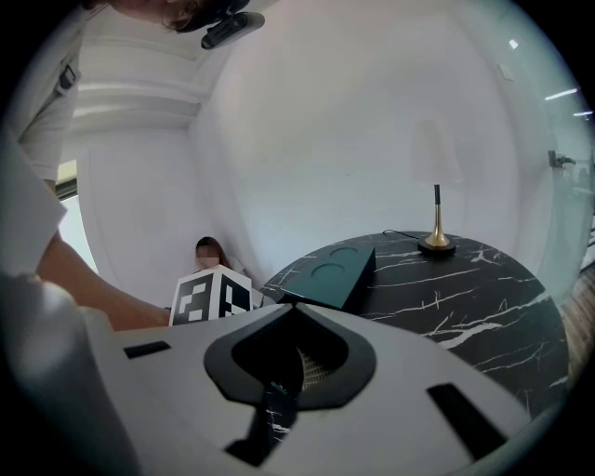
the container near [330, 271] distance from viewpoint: 32.1 cm
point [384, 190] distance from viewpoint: 55.4 cm
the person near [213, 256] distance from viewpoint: 100.5 cm
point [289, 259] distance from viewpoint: 92.7 cm
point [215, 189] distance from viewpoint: 104.8 cm
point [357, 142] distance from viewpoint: 53.0 cm
